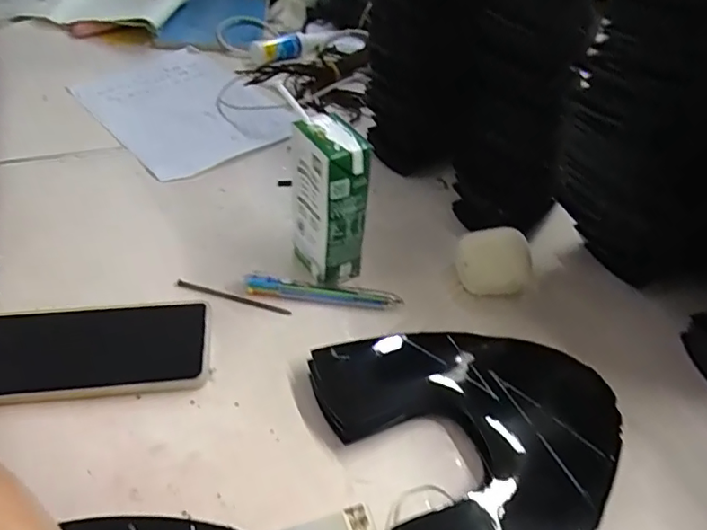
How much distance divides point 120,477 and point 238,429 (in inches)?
3.00

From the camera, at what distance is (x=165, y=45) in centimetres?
77.5

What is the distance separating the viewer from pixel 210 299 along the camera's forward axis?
0.438m

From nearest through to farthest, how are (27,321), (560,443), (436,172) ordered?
1. (560,443)
2. (27,321)
3. (436,172)

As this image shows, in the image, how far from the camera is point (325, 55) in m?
0.757

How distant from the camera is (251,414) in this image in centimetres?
37.5

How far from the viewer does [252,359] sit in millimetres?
405

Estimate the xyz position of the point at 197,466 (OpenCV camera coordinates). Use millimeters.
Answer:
(-100, 128, 347)

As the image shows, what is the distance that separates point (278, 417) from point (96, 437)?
4.67 inches

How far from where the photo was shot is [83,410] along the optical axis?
37.0 cm

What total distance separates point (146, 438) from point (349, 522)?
145 mm

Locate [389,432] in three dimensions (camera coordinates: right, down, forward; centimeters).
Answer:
(2.4, 11.3, 36.7)

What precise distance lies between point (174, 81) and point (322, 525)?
59.2 centimetres

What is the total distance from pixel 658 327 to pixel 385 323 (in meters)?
0.227

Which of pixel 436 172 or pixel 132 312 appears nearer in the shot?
pixel 132 312

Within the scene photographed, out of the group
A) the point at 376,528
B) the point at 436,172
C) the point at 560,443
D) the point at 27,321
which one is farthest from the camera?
the point at 436,172

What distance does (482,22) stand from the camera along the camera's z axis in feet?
1.576

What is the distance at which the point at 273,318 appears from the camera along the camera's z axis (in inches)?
17.11

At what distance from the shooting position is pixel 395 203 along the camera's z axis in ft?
1.820

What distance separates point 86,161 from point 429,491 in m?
0.473

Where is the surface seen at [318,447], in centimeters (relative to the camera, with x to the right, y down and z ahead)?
(-2.3, 12.1, 36.2)

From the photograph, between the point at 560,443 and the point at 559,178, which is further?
the point at 559,178

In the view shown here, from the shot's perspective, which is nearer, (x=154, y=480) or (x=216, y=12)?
(x=154, y=480)
